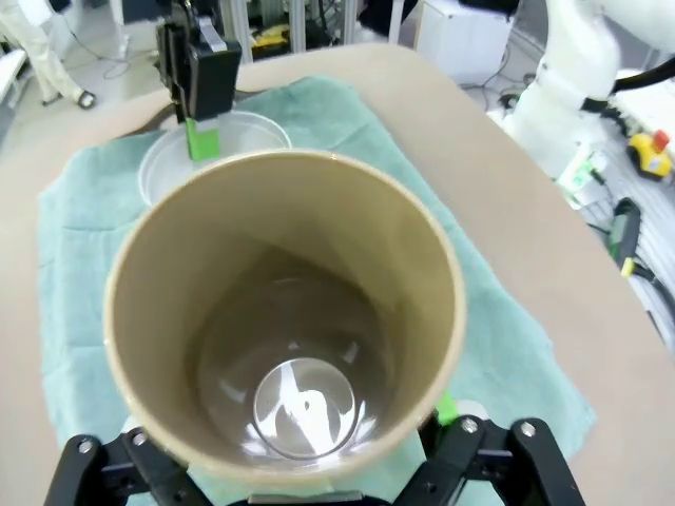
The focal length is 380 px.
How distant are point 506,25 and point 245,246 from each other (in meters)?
2.176

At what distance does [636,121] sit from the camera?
23.70 inches

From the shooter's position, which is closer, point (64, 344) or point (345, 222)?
point (345, 222)

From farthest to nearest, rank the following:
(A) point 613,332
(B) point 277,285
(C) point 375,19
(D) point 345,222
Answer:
1. (C) point 375,19
2. (A) point 613,332
3. (B) point 277,285
4. (D) point 345,222

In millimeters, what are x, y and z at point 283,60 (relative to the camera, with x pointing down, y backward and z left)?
(-262, -452, 61)

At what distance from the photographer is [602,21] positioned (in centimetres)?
32.6

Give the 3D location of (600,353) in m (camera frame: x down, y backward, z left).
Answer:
(0.074, -0.246, -0.216)

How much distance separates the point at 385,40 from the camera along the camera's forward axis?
2165 mm

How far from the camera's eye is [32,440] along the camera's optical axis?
7.81 inches

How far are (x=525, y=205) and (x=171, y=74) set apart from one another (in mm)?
321

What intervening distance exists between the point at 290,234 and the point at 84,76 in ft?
9.837

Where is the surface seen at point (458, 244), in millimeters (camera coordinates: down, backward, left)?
(-12, -265, -93)

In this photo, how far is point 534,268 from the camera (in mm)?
286

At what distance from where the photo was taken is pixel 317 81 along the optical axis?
1.216 ft

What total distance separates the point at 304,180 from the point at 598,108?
20.16 inches

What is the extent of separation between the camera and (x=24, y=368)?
228 millimetres

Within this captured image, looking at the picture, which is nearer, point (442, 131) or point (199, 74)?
point (199, 74)

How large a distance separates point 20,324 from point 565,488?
0.367 meters

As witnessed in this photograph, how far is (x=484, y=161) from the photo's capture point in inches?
13.85

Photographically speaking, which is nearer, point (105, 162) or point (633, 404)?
point (633, 404)

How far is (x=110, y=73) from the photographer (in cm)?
214.3

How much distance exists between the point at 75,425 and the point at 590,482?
0.350 metres

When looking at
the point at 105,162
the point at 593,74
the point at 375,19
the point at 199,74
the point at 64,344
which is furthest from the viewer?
the point at 375,19
